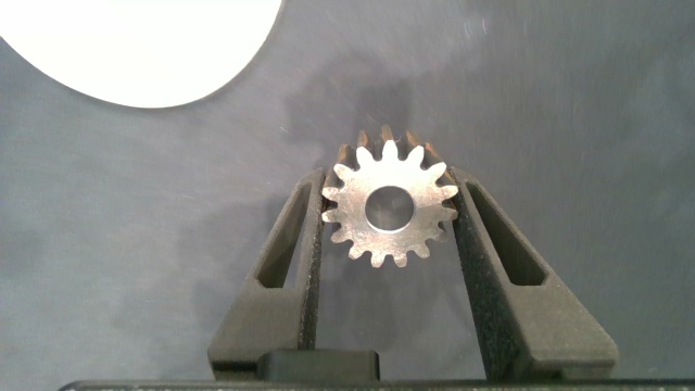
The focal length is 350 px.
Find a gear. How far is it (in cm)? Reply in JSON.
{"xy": [387, 173], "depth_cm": 9.9}
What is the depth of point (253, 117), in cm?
17.6
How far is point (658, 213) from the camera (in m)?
0.181
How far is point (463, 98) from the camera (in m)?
0.170
